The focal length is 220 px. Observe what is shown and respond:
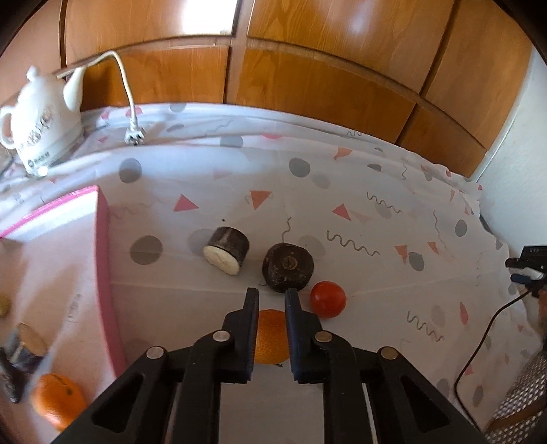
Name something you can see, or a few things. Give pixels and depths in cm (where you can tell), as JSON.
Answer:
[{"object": "pink tray", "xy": [102, 260], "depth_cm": 12.9}, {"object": "white kettle", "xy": [40, 127]}, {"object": "black cable", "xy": [486, 331]}, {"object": "red tomato", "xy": [327, 299], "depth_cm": 15.4}]

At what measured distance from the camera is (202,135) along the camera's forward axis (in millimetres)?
303

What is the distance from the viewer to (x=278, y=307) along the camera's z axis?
161 mm

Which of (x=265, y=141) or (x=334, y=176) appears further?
(x=334, y=176)

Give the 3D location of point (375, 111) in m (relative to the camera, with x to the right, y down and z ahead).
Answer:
(0.211, -0.233, 0.370)

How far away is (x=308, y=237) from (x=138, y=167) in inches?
8.41

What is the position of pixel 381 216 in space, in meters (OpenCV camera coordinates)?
(0.151, -0.010, 0.275)

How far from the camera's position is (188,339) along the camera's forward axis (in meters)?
0.13

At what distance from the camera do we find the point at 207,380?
0.05 meters

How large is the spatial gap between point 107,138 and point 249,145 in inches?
10.31

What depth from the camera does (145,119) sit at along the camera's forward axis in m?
0.31

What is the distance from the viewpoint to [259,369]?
0.12 metres

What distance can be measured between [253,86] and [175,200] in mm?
260

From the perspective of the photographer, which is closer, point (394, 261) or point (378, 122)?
point (394, 261)

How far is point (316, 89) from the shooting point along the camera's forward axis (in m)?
0.34

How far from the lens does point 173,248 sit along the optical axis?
174mm

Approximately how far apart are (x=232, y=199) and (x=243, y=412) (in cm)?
20.1

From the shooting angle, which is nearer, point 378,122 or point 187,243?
point 187,243
